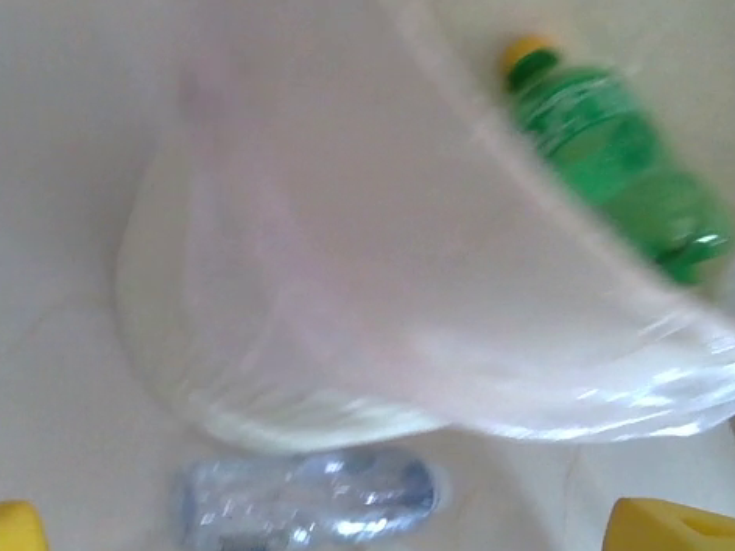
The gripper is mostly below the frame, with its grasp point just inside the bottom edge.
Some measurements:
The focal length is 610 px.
To land the fingertips on the green bottle, translate the gripper 12 cm right, 2 cm up and 22 cm forward.
